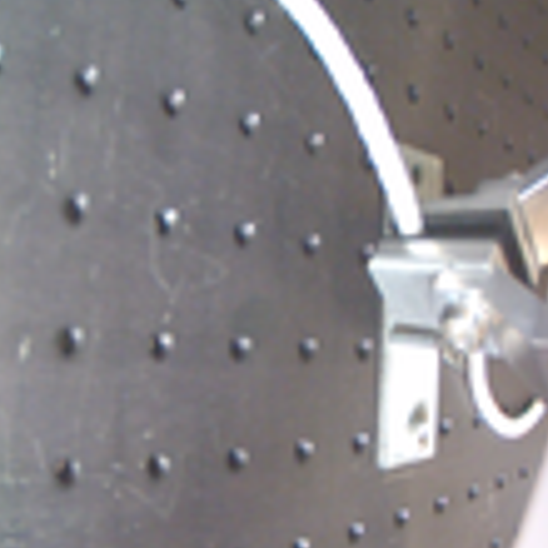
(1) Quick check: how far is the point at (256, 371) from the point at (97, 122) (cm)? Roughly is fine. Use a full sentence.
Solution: In the real scene, the point at (256, 371) and the point at (97, 122) are separated by 7 cm, point to point.
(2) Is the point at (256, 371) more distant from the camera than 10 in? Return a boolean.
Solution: false
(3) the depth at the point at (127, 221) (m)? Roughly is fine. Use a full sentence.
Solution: The z-distance from the camera to the point at (127, 221) is 0.13 m.
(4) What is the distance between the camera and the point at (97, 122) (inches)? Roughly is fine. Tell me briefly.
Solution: The point at (97, 122) is at a depth of 5 in.
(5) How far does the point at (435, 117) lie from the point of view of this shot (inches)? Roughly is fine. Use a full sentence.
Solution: From the viewpoint of this photo, the point at (435, 117) is 8 in away.
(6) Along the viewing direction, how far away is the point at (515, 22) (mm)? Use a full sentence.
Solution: The z-distance from the camera to the point at (515, 22) is 250 mm.
